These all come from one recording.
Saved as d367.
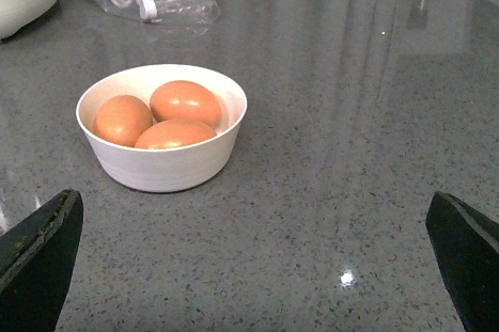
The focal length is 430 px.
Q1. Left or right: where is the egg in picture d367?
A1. left

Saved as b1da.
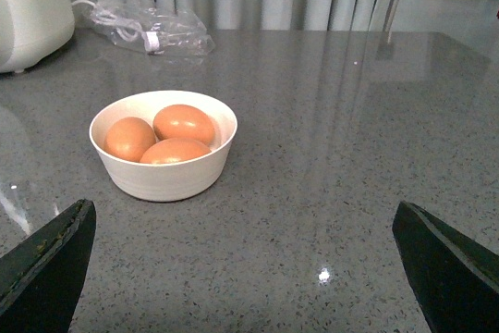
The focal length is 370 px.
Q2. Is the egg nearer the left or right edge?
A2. left

